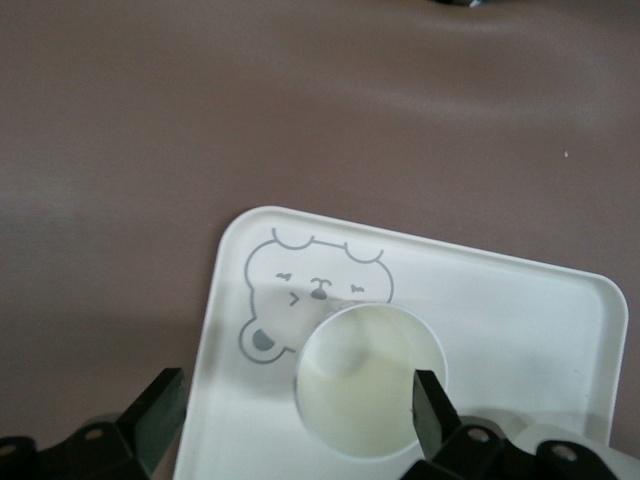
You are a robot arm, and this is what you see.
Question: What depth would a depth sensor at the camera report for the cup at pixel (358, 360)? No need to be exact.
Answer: Roughly 27 cm

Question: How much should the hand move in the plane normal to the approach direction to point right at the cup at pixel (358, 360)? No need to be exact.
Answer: 3 cm right, then 3 cm down

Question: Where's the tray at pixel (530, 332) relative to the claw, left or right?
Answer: Right

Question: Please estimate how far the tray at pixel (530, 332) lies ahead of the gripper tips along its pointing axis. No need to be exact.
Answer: Roughly 13 cm

